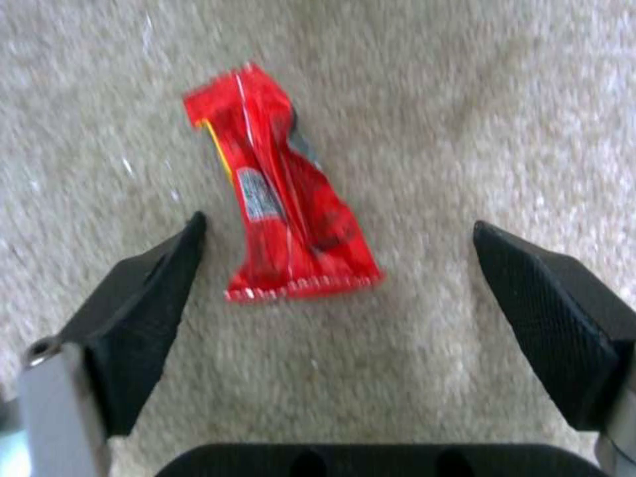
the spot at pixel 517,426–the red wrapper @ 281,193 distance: 10.4 centimetres
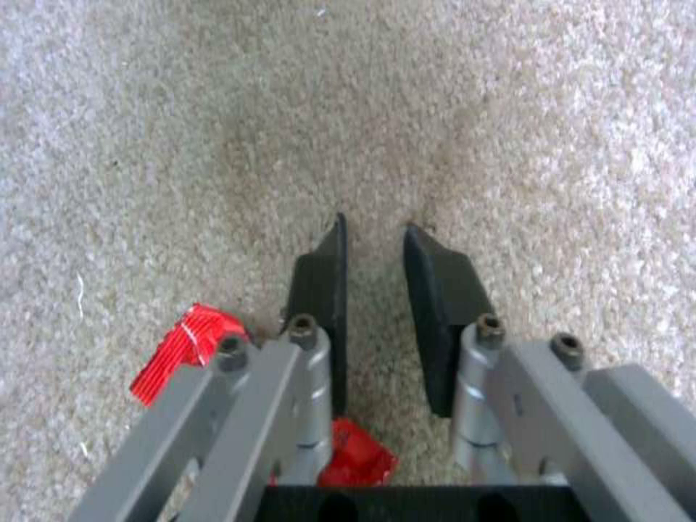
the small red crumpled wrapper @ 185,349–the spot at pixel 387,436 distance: 6.7 centimetres
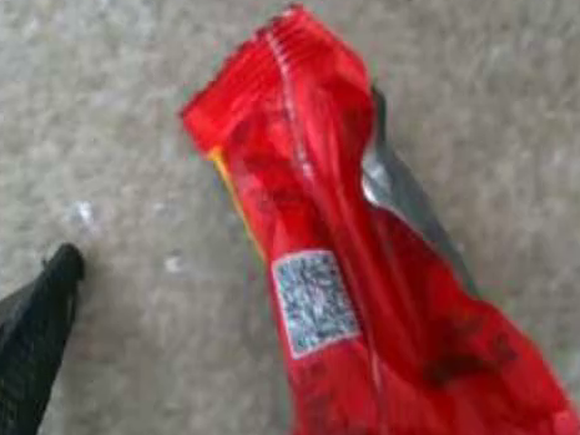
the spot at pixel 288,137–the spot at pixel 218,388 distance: 3.7 centimetres
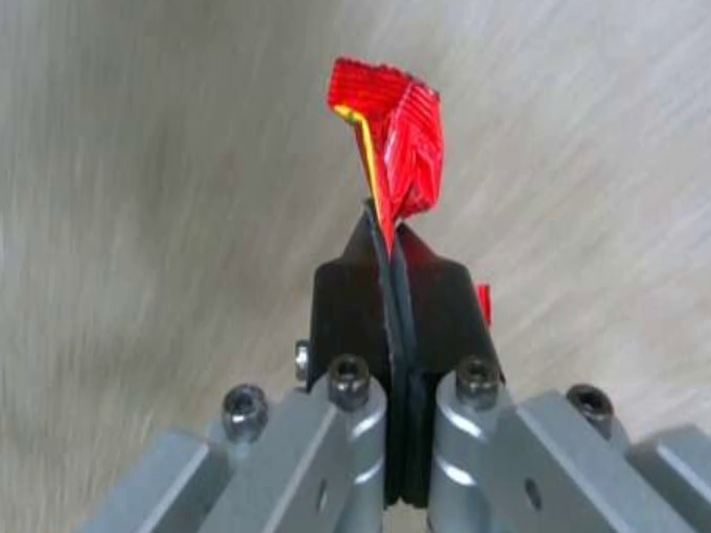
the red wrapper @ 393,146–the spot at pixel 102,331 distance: 15.9 centimetres
